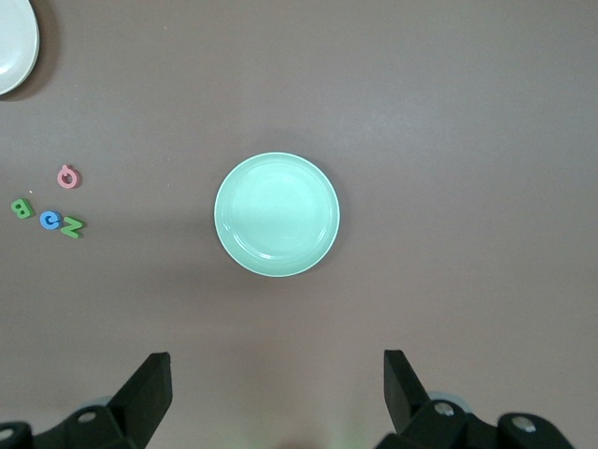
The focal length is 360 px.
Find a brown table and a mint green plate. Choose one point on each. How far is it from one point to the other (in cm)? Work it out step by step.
Brown table: at (448, 112), depth ≈ 55.9 cm
Mint green plate: at (276, 214), depth ≈ 59.2 cm
Difference in the image plane ≈ 31.3 cm
Depth difference = 59.2 − 55.9 = 3.3 cm
Straight-line distance = √(difference in the image plane² + depth difference²) = √(31.3² + 3.3²) = 31.5 cm
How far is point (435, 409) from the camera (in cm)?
10.4
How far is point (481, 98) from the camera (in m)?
0.553
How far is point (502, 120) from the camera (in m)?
0.558
